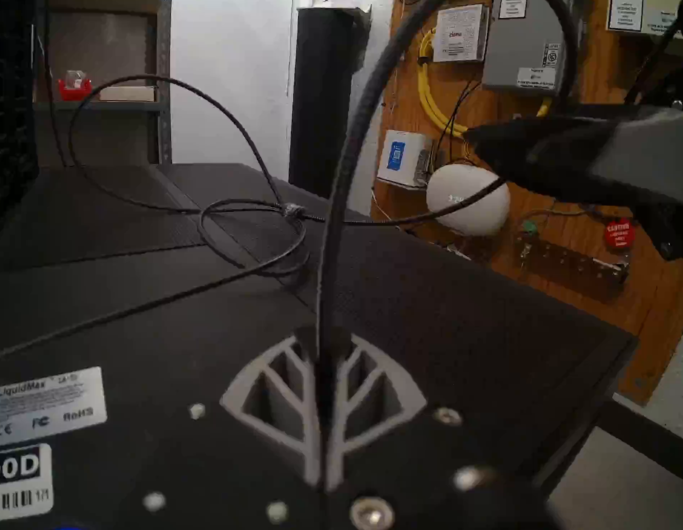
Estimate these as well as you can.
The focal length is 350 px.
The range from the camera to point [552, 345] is 177 millimeters.
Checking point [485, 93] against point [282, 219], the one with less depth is point [282, 219].
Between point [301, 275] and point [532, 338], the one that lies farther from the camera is point [301, 275].
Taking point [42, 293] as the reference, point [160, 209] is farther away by 154 millimeters.
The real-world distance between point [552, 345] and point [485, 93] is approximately 1122 millimeters.
